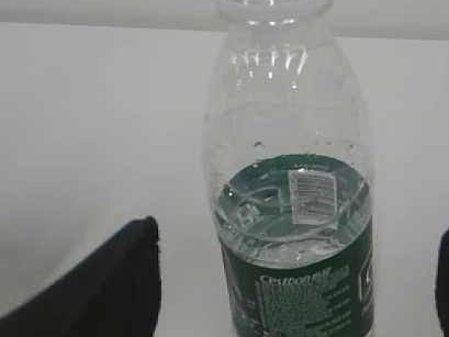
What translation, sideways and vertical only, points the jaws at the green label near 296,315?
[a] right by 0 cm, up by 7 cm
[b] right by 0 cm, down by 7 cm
b
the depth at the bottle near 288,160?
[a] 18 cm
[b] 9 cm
a
